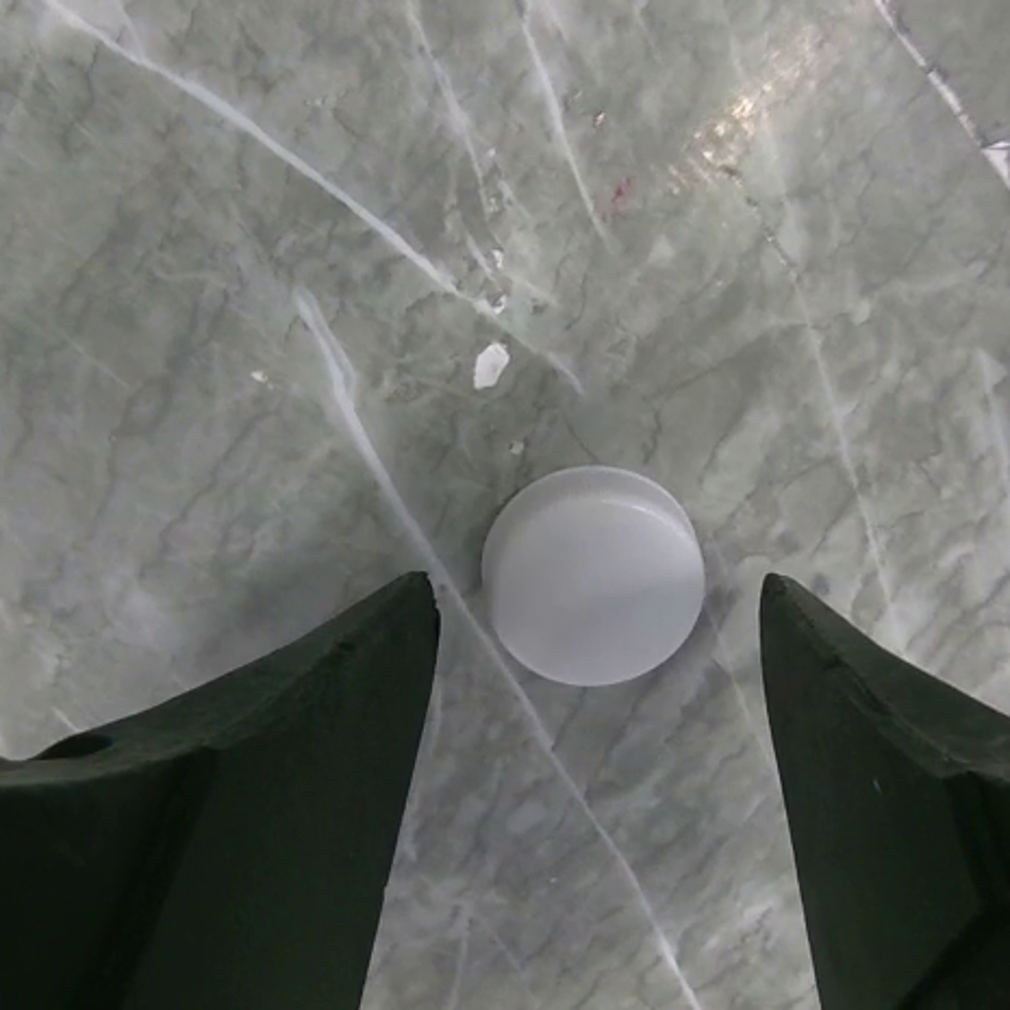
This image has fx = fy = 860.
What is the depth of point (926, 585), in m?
0.172
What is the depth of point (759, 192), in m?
0.140
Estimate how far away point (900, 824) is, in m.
0.068
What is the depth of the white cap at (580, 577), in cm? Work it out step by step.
Physical size ≈ 3.9 cm
Edges: (487, 593), (700, 558)
Apparent size = sqrt((700 - 487)^2 + (593 - 558)^2) = 216 px
Distance = focal length * physical size / apparent size = 860 * 3.9 / 216 = 15.5 cm
